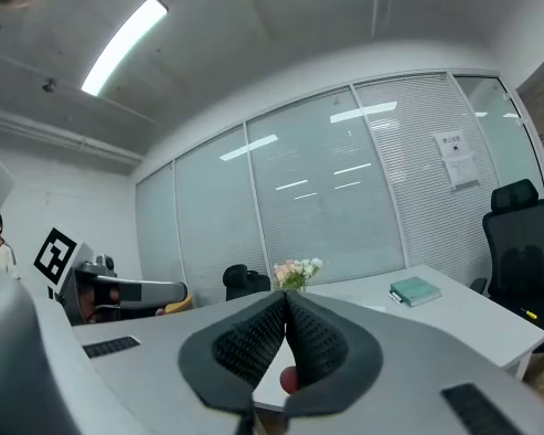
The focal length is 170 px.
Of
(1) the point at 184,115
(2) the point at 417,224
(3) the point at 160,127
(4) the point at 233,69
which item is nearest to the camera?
(2) the point at 417,224

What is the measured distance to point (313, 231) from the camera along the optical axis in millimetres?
1339

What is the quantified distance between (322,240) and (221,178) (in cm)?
118.0

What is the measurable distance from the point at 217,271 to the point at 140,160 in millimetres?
2350

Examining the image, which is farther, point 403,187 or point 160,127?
point 160,127

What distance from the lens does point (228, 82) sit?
1.757 meters

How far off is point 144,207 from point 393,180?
314.4cm

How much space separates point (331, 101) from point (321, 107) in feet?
0.395

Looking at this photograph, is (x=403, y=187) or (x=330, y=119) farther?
(x=330, y=119)

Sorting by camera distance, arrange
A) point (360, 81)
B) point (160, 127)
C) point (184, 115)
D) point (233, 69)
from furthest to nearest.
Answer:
point (160, 127)
point (184, 115)
point (233, 69)
point (360, 81)

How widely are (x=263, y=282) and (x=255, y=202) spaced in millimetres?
724

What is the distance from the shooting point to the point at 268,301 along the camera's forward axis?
0.327 feet

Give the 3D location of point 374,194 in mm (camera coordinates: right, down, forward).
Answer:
(805, -172, 1168)

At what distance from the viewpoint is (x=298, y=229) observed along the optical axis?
1386 millimetres

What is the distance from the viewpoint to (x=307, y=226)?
1.361 meters

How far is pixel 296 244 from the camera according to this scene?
138.9 centimetres

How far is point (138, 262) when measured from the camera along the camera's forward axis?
2257mm

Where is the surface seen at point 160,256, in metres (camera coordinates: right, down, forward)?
(-1.507, 0.539, 2.039)

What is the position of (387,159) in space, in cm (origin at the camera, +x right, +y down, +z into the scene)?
(93.6, -46.5, 112.7)

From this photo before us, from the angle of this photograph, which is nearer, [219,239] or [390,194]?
[390,194]

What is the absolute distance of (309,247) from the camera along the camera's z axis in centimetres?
134.8

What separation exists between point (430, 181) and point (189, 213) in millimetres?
2395

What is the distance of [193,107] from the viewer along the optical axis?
1.961m
